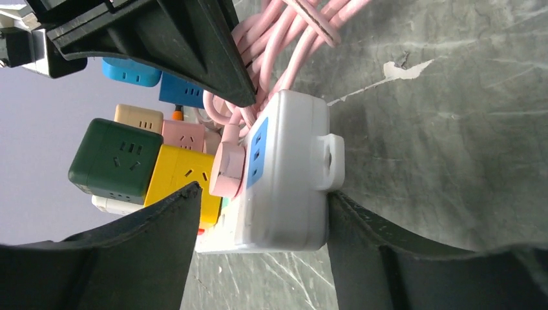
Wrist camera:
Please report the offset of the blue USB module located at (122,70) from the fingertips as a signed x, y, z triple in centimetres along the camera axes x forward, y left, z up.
[15.3, 15.9, 11.1]
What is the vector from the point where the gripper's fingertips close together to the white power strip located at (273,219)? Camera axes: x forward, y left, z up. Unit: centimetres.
[-2.8, -0.6, -1.0]
